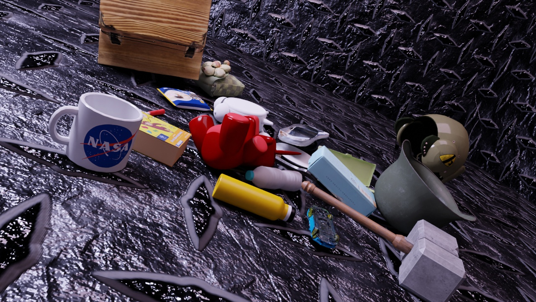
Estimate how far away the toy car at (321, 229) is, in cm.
69.4
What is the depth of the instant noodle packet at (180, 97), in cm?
103.6
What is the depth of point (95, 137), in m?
0.53
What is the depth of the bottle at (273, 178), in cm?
78.8
